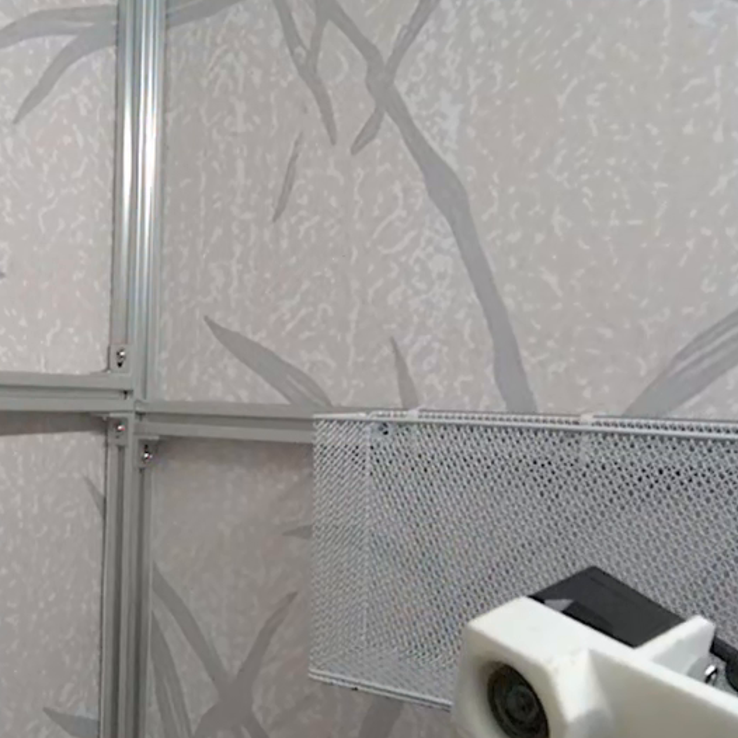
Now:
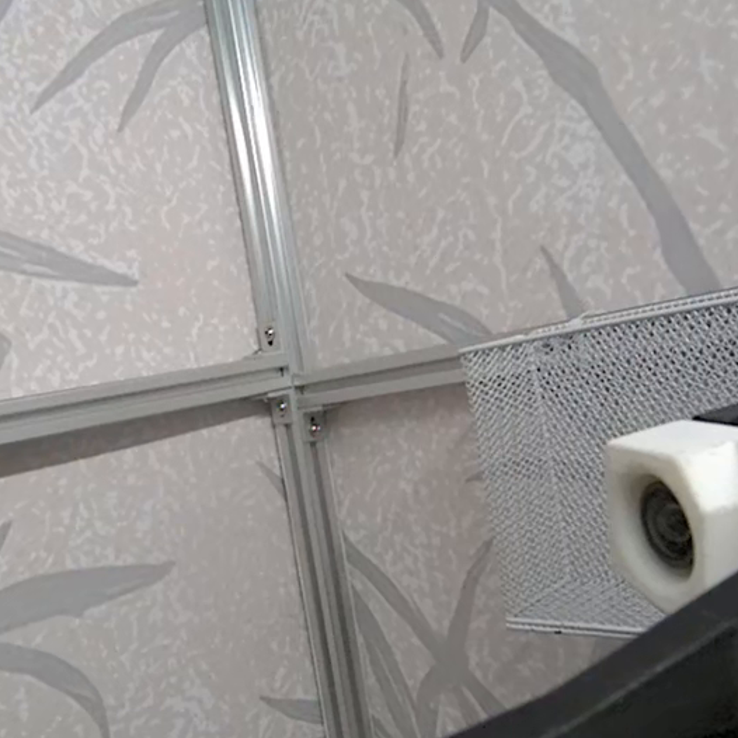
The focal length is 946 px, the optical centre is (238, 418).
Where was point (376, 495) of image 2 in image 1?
[193, 531]
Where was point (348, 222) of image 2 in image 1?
[216, 269]
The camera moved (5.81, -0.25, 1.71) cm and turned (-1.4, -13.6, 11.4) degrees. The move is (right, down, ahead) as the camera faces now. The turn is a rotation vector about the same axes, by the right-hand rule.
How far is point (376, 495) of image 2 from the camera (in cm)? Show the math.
Match in image 1: (193, 531)
Lens distortion: small, but non-square pixels can throw off triangulation
Estimated depth ≈ 84.6 cm
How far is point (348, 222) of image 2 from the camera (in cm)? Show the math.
Match in image 1: (216, 269)
Lens distortion: small, but non-square pixels can throw off triangulation
Estimated depth ≈ 82.8 cm
